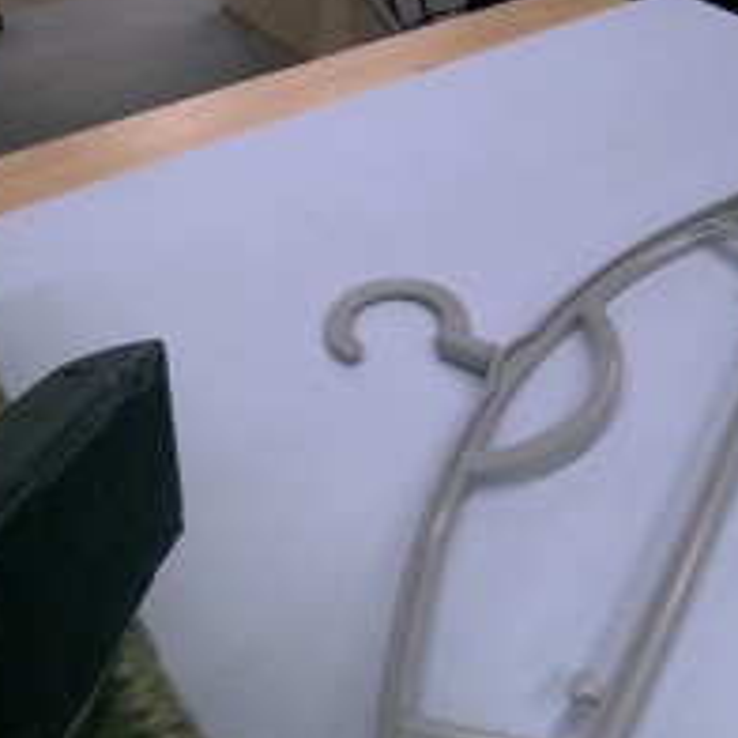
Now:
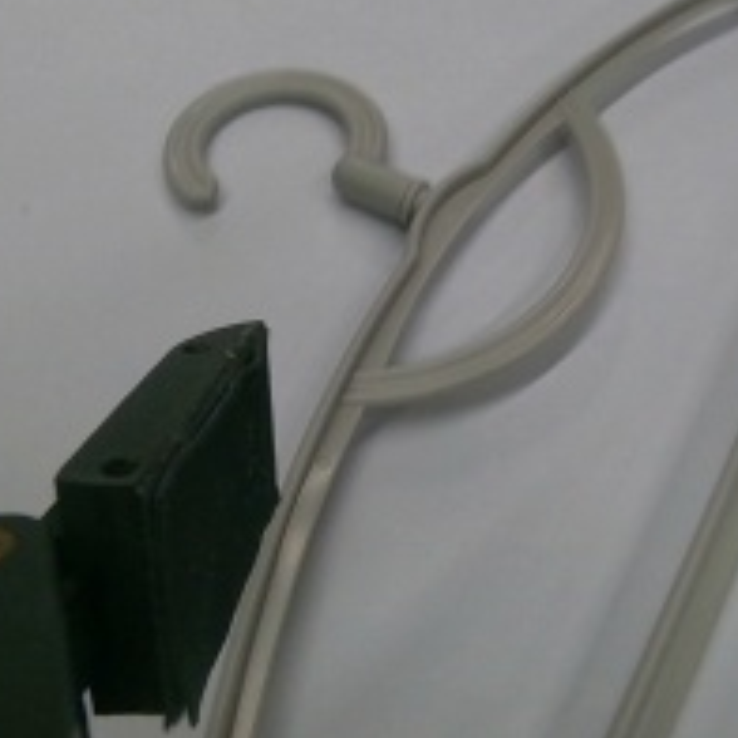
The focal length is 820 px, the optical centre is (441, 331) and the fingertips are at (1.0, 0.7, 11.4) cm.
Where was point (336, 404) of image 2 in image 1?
[450, 472]
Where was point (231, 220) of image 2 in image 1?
[370, 369]
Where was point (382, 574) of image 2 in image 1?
[482, 571]
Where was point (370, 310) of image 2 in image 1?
[467, 418]
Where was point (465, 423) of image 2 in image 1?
[527, 489]
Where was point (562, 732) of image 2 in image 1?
[598, 657]
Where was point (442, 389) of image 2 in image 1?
[515, 464]
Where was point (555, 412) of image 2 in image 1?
[584, 481]
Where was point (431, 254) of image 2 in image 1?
[502, 387]
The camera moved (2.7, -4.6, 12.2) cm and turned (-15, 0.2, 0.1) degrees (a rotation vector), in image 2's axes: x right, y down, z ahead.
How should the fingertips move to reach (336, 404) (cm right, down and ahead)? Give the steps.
In image 1: (450, 472)
Lens distortion: small
Corrected for the turn = (450, 472) rotated by (15, -0.2, -0.1) degrees = (447, 256)
Disparity in y = 256 - 404 = -148 px
Pixels from centre = 256 - 331 = -75 px
Depth = (focal length × move down - pixels from centre × move ahead) / disparity = (820 × (-4.6) - (-75) × 12.2) / (-148) = (-3772 - (-915)) / (-148) = -2857 / (-148) = 19.3 cm
Right of the camera = (x - centre x) × depth / focal length = (336 - 441) × 19.3 / 820 = -2.5 cm
Down from the camera = (y - centre y) × depth / focal length = (404 - 331) × 19.3 / 820 = 1.7 cm
From the fingertips = (right, down, depth) - fingertips = (-2.5, 1.7, 19.3) - (1.0, 0.7, 11.4) = (-3.5, 1.0, 7.9) cm
Between the fingers? no
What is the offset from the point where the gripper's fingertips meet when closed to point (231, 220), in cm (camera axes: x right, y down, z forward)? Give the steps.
In image 1: (370, 369)
Lens distortion: small
Corrected for the turn = (370, 369) rotated by (15, -0.2, -0.1) degrees = (365, 152)
Disparity in x = 365 - 231 = 134 px
Pixels from centre = 365 - 441 = -76 px
Depth = (focal length × move right - pixels from centre × move ahead) / disparity = (820 × 2.7 - (-76) × 12.2) / 134 = (2214 - (-927.2)) / 134 = 3141.2 / 134 = 23.4 cm
Right of the camera = (x - centre x) × depth / focal length = (231 - 441) × 23.4 / 820 = -6.0 cm
Down from the camera = (y - centre y) × depth / focal length = (220 - 331) × 23.4 / 820 = -3.2 cm
From the fingertips = (right, down, depth) - fingertips = (-6.0, -3.2, 23.4) - (1.0, 0.7, 11.4) = (-7.0, -3.9, 12.0) cm
Between the fingers? no
